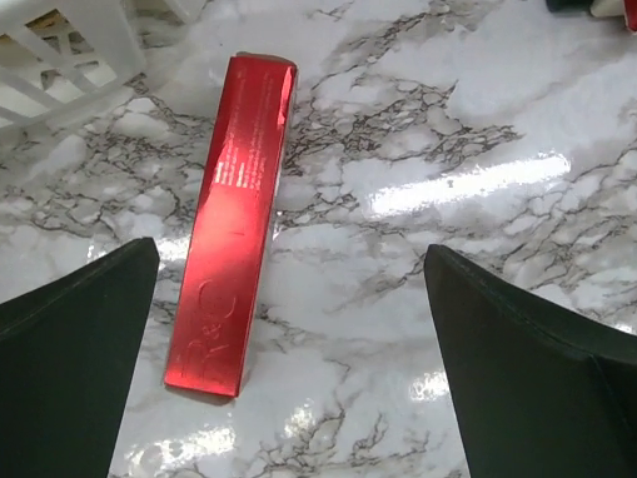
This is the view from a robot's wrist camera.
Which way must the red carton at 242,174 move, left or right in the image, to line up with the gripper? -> right
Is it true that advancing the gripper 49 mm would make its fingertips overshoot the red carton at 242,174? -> No.
